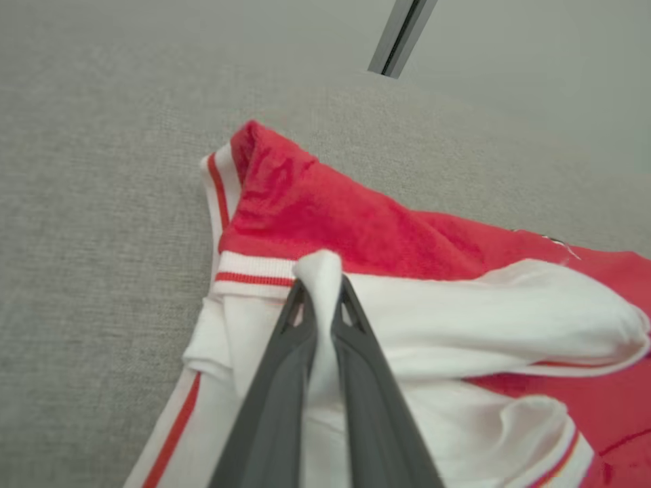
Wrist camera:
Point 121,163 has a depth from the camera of 15.2 cm.
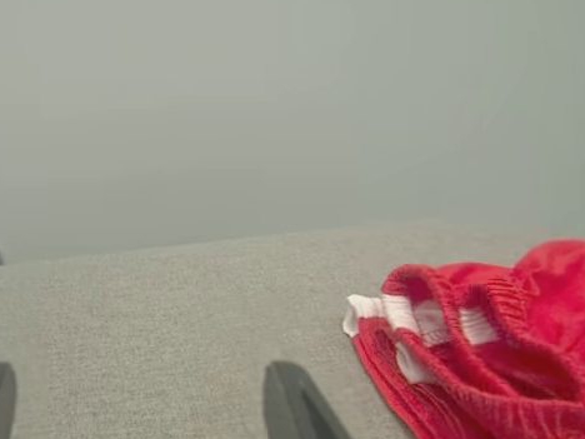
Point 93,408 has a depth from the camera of 24.1 cm.
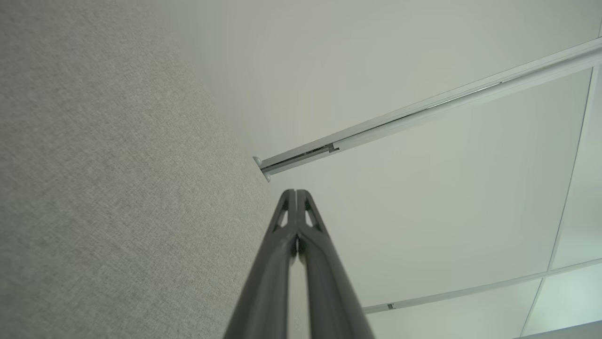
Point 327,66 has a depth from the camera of 63.5 cm.
